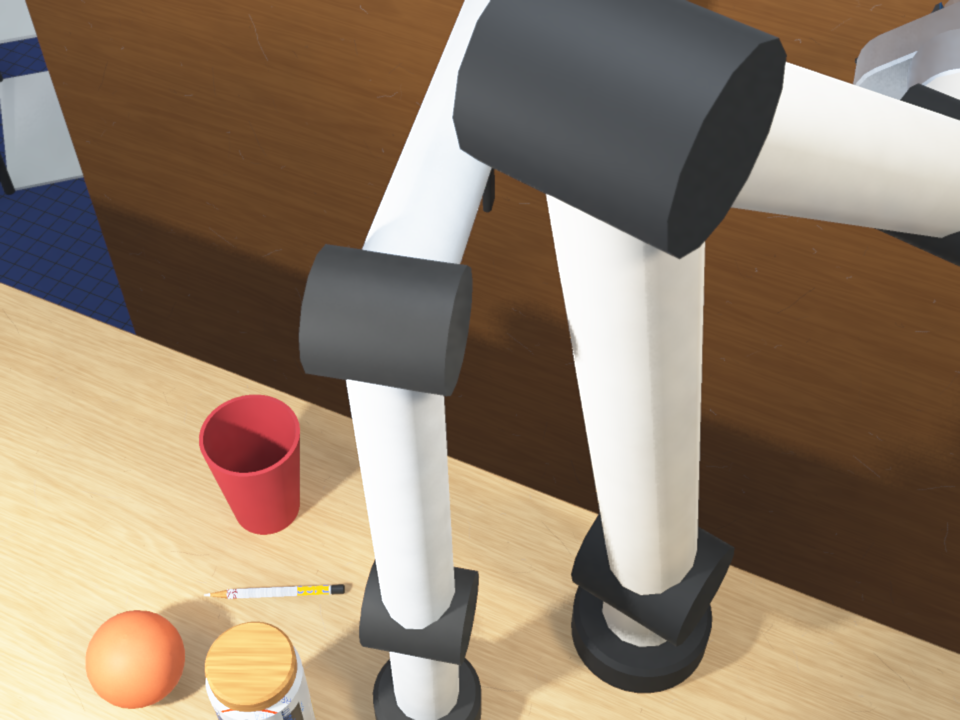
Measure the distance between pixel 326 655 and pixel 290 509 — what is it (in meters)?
0.117

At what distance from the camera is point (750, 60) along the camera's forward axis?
1.234 ft

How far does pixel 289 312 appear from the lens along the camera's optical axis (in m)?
1.543

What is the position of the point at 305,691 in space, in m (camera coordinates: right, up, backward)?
(-0.113, -0.214, -0.813)

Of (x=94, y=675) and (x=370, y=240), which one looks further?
(x=94, y=675)

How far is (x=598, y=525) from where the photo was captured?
82.3cm

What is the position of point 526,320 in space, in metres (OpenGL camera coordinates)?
(0.050, 0.042, -1.352)

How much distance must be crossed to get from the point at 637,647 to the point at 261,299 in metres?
0.822

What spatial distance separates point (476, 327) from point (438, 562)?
0.735 m

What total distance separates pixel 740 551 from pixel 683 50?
1191 mm

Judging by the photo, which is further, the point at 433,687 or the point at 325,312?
the point at 433,687

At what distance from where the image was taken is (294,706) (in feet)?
2.612

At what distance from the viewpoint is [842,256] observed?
1.095m

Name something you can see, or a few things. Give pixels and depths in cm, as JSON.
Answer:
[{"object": "jar", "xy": [257, 675], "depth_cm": 77.6}, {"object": "ball", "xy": [135, 659], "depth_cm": 83.9}]

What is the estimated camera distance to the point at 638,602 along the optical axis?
0.813 metres

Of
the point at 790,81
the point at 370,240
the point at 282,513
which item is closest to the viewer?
the point at 790,81

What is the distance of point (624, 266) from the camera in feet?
1.485

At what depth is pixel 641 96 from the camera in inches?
14.70
